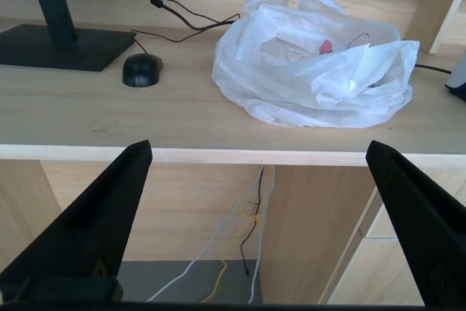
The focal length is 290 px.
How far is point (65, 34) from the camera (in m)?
0.499
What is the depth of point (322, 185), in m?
0.544
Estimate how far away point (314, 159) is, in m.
0.306
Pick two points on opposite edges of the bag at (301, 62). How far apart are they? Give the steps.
True size ~ 25.6 cm
Opposite edges: (214, 60), (414, 66)
Size in the image = sqrt((414 - 214)**2 + (66 - 60)**2) = 200 px
